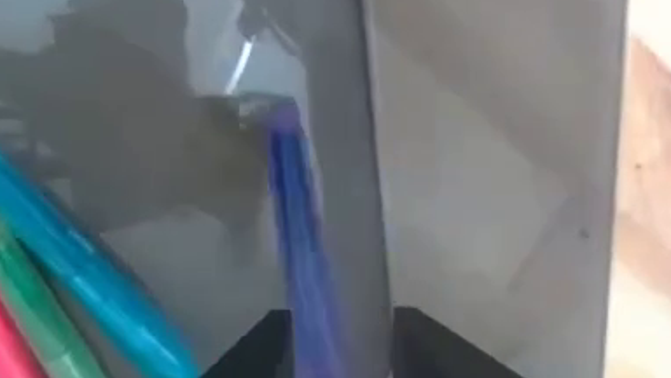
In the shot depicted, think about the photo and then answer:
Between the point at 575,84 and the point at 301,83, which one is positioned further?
the point at 575,84

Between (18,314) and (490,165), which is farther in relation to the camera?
(490,165)

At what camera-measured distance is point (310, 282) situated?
0.578 ft

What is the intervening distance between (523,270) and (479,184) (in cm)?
4.0

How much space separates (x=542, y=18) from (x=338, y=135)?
0.08 meters

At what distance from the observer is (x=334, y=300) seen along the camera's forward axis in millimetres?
185

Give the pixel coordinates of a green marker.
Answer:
(60, 336)

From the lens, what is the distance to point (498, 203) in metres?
0.20

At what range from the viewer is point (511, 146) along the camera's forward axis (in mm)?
196

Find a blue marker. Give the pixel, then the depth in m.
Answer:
(69, 258), 0.144 m

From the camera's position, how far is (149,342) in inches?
6.03

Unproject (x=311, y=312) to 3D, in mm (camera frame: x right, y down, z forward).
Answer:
(-8, 40, 179)

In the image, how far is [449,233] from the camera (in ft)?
0.64

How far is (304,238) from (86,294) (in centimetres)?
6.5

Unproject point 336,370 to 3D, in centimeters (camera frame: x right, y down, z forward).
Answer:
(0.0, 6.3, 19.2)

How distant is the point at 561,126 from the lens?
0.20m

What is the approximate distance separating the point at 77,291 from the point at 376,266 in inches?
3.63

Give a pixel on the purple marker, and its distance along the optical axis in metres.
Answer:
[304,249], 0.173 metres

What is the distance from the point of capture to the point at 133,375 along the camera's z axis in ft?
0.54

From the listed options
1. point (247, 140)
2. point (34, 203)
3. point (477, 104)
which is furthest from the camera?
point (477, 104)
